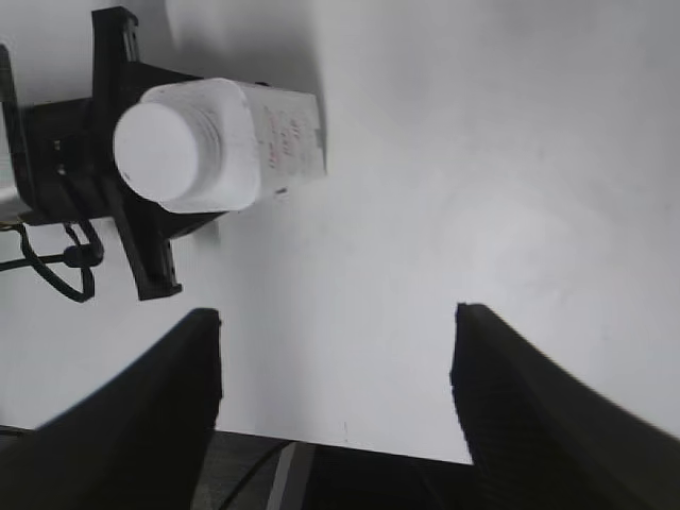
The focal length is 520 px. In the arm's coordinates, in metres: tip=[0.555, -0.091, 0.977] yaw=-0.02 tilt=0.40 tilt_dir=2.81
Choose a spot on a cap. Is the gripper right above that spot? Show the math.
Cap: pixel (171, 145)
Going straight down, the gripper lands at: (461, 183)
Error right in the image ≈ -0.097 m
Error up in the image ≈ 0.033 m
Image right, in the arm's axes = (cos(yaw), sin(yaw)) = (cos(-0.02), sin(-0.02)) = (1.000, -0.020)
Image up, in the arm's axes = (-sin(yaw), cos(yaw)) = (0.020, 1.000)
Move = error right · image right + error up · image up = -0.097 · (1.000, -0.020) + 0.033 · (0.020, 1.000) = (-0.096, 0.035) m
Target = tip + move = (0.555, -0.091) + (-0.096, 0.035) = (0.459, -0.056) m
Distance to move = √((-0.096)² + 0.035²) = 0.102 m
Lined up (within 0.02 m)? 0.102 ≥ 0.02, so no
